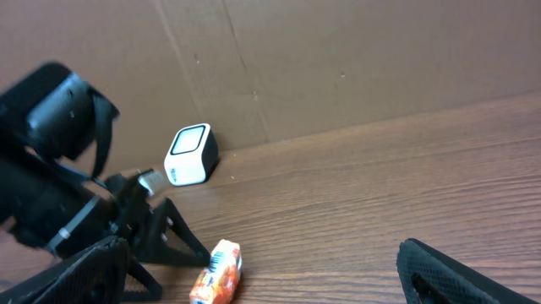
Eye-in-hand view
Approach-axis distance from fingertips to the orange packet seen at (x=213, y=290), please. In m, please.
about 0.115 metres
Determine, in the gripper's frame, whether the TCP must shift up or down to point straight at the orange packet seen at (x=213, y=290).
down
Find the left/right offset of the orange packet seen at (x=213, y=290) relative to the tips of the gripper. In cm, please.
5.5 centimetres left
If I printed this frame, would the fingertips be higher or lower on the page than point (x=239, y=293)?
higher
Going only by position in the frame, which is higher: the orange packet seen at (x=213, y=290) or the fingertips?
the fingertips
